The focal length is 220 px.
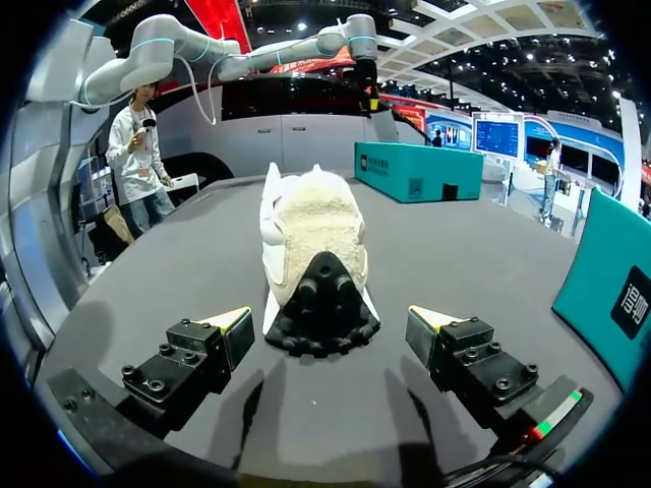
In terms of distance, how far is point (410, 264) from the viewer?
0.251 m

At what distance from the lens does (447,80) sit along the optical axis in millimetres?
4663

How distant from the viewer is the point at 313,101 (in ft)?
7.631

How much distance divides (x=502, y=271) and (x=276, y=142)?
261.2cm

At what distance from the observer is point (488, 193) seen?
14.300 feet

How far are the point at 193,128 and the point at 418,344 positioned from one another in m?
2.962

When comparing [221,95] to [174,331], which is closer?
[174,331]

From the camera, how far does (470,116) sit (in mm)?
5272

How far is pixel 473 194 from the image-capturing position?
1.729ft

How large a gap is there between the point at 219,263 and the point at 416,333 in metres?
0.255

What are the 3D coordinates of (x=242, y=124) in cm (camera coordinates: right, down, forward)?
(-102.5, -133.2, 221.5)

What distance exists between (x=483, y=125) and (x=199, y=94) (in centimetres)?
698.4

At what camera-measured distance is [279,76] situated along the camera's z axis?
81.72 inches

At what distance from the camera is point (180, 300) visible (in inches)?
7.43

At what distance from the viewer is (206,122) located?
2.093m

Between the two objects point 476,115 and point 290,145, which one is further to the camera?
point 476,115

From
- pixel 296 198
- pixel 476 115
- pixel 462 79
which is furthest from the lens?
pixel 476 115

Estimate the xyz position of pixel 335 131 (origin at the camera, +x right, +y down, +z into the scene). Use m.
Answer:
(0.095, -1.295, 2.488)

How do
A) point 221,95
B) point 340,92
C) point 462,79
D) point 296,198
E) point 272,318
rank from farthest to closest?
point 462,79 > point 340,92 > point 221,95 > point 272,318 > point 296,198

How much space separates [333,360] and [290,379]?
0.112ft

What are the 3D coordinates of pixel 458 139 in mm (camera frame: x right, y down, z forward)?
(4266, -3105, 5606)

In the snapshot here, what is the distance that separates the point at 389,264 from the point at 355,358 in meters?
0.139
